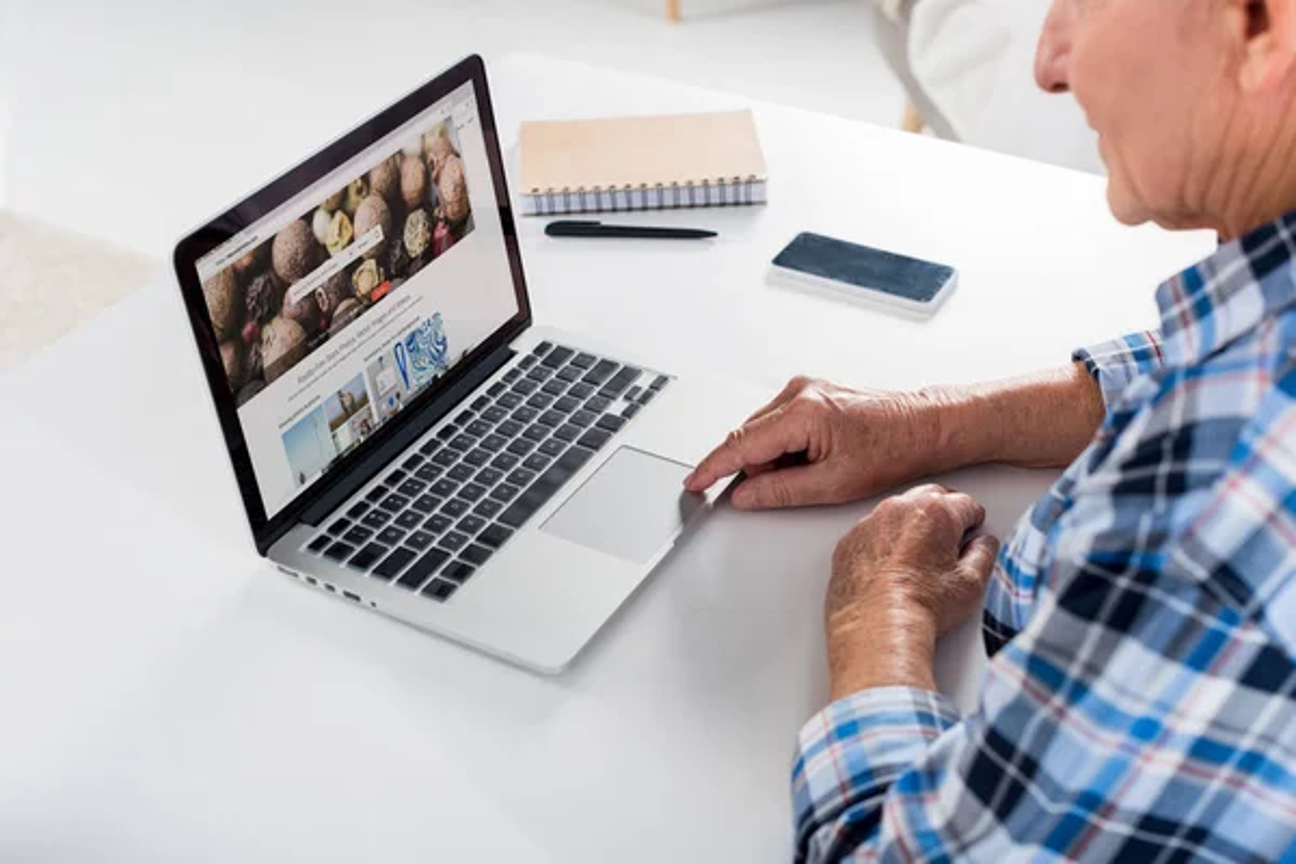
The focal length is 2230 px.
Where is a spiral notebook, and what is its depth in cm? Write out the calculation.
Pixel: (642, 163)
Opposite edges: (523, 169), (763, 158)
Span in the image = sqrt((763 - 523)**2 + (169 - 158)**2) = 240 px
Actual span ~ 19.3 cm
Depth = focal length * actual span / span in the image = 2230 * 19.3 / 240 = 179.3 cm
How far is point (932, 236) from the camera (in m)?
1.716
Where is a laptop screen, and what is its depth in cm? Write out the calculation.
Pixel: (361, 294)
Opposite edges: (249, 454), (478, 117)
Span in the image = sqrt((478 - 249)**2 + (454 - 117)**2) = 407 px
Actual span ~ 25.9 cm
Depth = focal length * actual span / span in the image = 2230 * 25.9 / 407 = 141.9 cm
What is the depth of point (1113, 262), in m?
1.681
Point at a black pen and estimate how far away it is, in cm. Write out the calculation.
Pixel: (621, 232)
Opposite edges: (545, 227), (713, 236)
Span in the image = sqrt((713 - 545)**2 + (236 - 227)**2) = 168 px
Actual span ~ 13.1 cm
Depth = focal length * actual span / span in the image = 2230 * 13.1 / 168 = 173.9 cm
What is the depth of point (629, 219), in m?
1.760
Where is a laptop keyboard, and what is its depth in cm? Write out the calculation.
Pixel: (487, 471)
Opposite edges: (348, 567), (633, 368)
Span in the image = sqrt((633 - 348)**2 + (567 - 368)**2) = 348 px
Actual span ~ 22.5 cm
Depth = focal length * actual span / span in the image = 2230 * 22.5 / 348 = 144.2 cm
